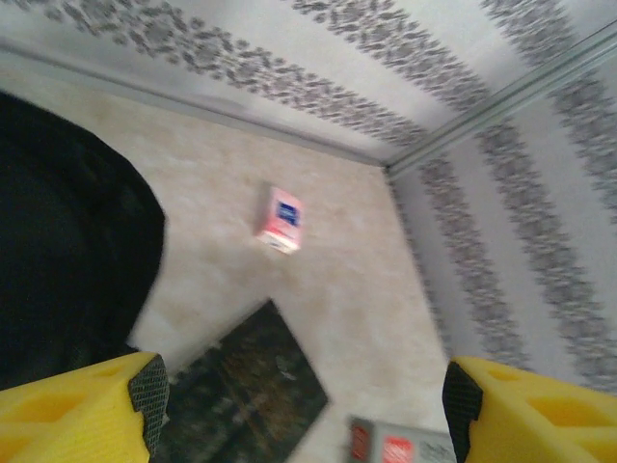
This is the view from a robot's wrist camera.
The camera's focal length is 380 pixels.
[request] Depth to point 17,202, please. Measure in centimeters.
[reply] 26.6 centimeters.
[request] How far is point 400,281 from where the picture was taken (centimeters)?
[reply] 67.7 centimeters.
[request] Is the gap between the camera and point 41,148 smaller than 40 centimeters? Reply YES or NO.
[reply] YES.
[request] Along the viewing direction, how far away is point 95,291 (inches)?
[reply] 11.1 inches.
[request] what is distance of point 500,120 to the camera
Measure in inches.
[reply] 27.9 inches.
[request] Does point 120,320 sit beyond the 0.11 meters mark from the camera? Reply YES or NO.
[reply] YES.
